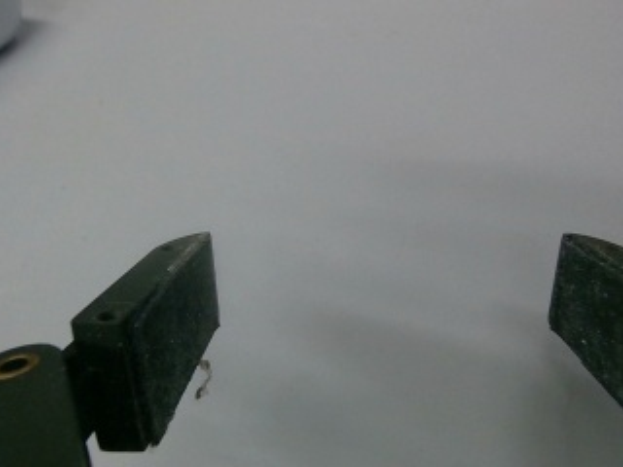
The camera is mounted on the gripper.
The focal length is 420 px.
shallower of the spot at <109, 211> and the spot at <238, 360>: spot at <238, 360>
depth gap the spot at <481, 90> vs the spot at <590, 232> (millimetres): 41
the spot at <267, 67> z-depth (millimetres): 204
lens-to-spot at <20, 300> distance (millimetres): 167
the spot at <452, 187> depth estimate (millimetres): 136
